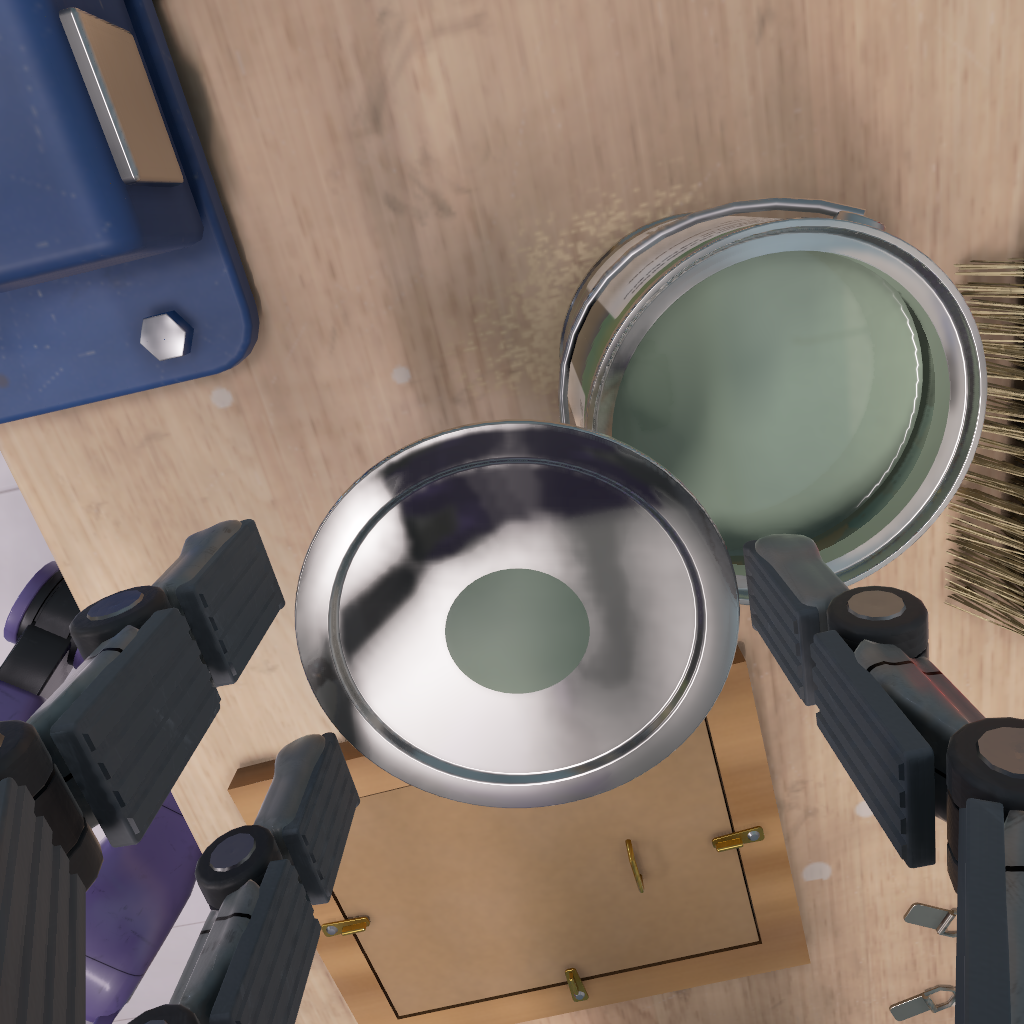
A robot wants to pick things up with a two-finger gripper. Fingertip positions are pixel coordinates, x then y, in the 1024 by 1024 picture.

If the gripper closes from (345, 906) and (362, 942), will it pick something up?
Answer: Yes

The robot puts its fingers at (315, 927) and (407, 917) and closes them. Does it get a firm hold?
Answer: No

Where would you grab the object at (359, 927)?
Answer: [[338, 892], [366, 956]]

